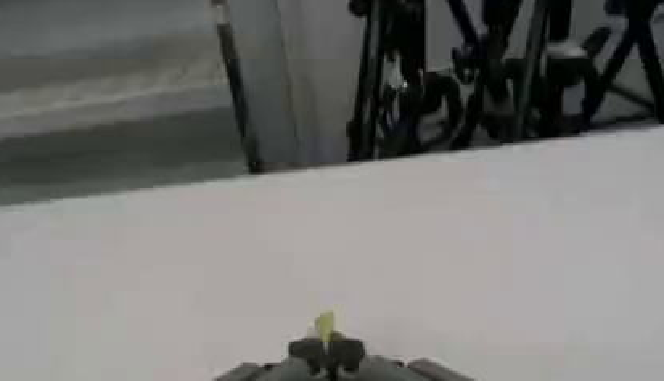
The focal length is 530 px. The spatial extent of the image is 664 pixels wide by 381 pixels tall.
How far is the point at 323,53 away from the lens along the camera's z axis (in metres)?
1.320

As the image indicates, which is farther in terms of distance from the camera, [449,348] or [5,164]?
[5,164]

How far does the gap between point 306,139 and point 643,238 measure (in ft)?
3.777

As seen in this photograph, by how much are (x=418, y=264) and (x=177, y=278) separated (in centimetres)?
13.1

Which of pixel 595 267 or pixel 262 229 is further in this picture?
pixel 262 229

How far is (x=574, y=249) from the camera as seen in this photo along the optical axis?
0.268m

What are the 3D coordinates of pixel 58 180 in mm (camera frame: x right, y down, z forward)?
(-661, -23, 1264)

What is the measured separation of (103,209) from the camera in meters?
0.374

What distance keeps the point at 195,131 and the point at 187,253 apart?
3.069 feet

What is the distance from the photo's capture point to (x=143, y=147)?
122.8cm

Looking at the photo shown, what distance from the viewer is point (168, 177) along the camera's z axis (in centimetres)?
125.8

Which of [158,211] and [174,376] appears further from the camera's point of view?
[158,211]

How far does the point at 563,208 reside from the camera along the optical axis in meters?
0.300

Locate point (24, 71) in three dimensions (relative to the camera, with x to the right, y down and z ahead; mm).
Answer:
(-625, -240, 1076)

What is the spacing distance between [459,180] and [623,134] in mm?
122

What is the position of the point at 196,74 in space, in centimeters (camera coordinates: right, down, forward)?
(-22.3, -18.8, 88.4)

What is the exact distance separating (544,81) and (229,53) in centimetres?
56.7

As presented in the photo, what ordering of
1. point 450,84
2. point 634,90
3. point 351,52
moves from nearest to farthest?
point 450,84 → point 634,90 → point 351,52

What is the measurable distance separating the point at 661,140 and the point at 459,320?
214 mm

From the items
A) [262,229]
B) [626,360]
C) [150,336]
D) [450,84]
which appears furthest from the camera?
[450,84]

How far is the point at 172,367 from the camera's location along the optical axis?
231 mm

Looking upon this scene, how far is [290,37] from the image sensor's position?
4.203 ft

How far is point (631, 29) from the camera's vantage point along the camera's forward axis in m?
1.021
